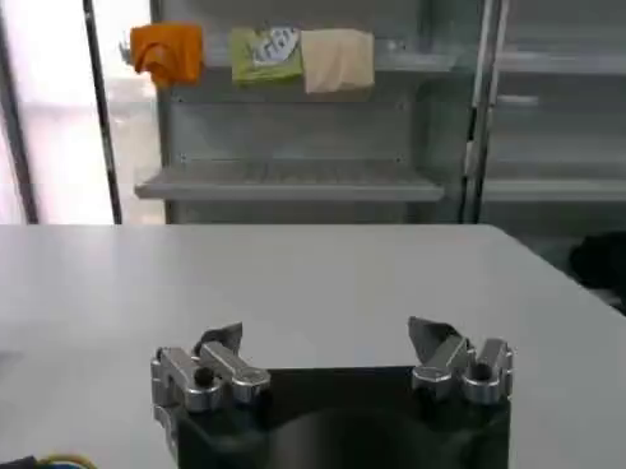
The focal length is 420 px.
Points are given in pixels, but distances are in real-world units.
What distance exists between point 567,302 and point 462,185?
0.734 m

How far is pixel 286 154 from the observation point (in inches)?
62.25

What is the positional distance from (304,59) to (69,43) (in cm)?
111.0

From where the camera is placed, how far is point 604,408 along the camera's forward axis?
0.309m

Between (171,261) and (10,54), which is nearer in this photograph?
(171,261)

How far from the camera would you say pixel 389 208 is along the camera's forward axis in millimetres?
1601

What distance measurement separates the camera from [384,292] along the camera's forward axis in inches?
19.14

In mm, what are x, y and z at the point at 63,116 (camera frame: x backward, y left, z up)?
(-1745, 1028, 484)

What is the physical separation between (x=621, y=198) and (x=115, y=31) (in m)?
1.871

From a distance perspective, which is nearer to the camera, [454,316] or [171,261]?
[454,316]

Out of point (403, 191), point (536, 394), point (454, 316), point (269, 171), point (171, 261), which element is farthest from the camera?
point (269, 171)

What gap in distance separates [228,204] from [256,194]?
400 millimetres

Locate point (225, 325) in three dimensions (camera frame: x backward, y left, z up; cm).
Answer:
(-41.4, 8.6, -8.9)

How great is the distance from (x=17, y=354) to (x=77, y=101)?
1662 millimetres

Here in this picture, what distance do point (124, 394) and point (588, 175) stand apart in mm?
1642

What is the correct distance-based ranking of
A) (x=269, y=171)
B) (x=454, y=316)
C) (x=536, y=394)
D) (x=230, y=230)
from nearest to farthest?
(x=536, y=394) → (x=454, y=316) → (x=230, y=230) → (x=269, y=171)

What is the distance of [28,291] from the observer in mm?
473

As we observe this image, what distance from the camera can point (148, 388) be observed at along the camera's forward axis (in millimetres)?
326

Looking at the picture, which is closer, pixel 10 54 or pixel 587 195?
pixel 587 195

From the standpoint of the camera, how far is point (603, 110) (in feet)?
5.103

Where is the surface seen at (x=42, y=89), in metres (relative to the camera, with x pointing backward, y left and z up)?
(-1.715, 1.092, 0.584)

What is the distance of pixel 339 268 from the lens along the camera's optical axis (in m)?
0.547

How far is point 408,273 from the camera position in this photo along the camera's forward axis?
53.8 cm
